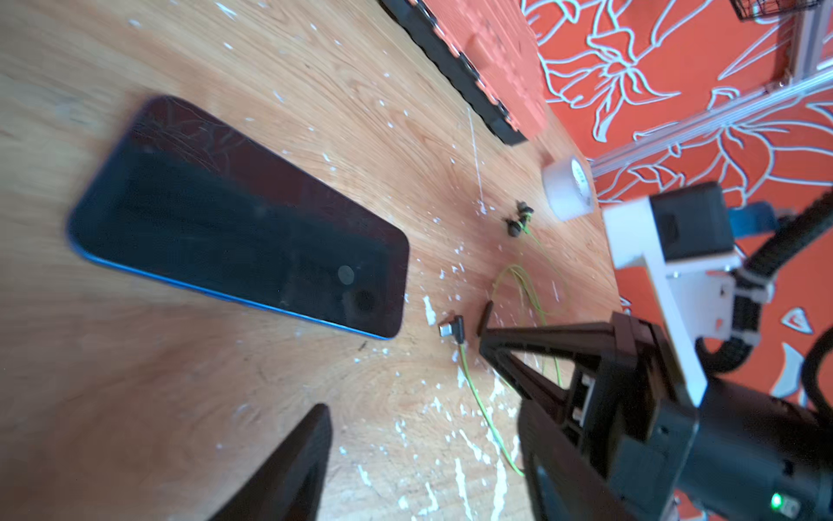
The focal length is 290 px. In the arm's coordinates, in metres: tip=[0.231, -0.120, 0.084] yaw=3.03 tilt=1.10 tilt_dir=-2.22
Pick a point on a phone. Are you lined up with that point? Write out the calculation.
Phone: at (198, 212)
Going straight down, the gripper lands at: (320, 407)
Error right in the image ≈ -0.067 m
Error up in the image ≈ 0.071 m
Image right, in the arm's axes = (cos(yaw), sin(yaw)) = (cos(3.03), sin(3.03)) = (-0.994, 0.111)
Image up, in the arm's axes = (-sin(yaw), cos(yaw)) = (-0.111, -0.994)
Move = error right × image right + error up × image up = -0.067 × (-0.994, 0.111) + 0.071 × (-0.111, -0.994) = (0.059, -0.078) m
Target = tip + move = (0.231, -0.120) + (0.059, -0.078) = (0.290, -0.198) m
Length of the move = √(0.059² + (-0.078)²) = 0.098 m
Lined up (within 0.02 m)? 0.098 ≥ 0.02, so no
